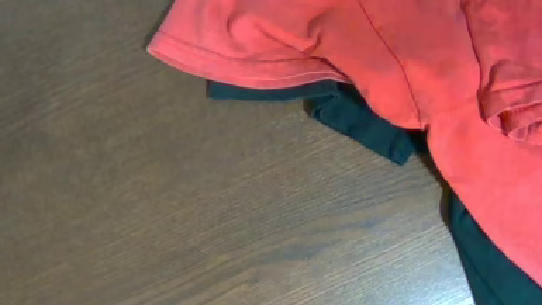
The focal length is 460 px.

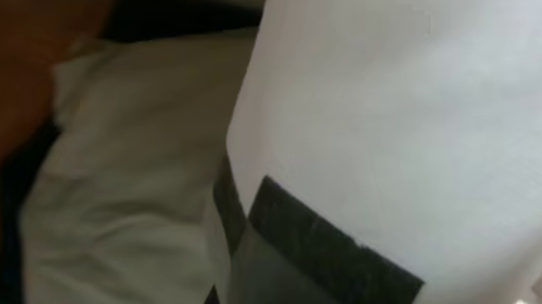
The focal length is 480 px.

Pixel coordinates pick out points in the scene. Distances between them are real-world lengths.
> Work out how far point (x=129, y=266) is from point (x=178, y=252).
3.2 centimeters.
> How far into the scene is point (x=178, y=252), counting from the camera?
29.8 centimeters.
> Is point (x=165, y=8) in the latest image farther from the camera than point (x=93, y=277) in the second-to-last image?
Yes.
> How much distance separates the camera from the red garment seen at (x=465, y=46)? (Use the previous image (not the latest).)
34.1 centimeters.
